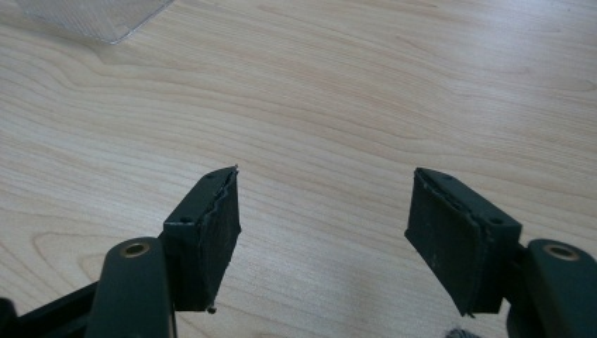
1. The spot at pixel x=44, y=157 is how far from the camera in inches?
6.7
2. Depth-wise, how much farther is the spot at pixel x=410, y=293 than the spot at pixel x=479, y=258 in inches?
2.6
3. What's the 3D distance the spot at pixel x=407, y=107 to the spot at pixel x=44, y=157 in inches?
8.5
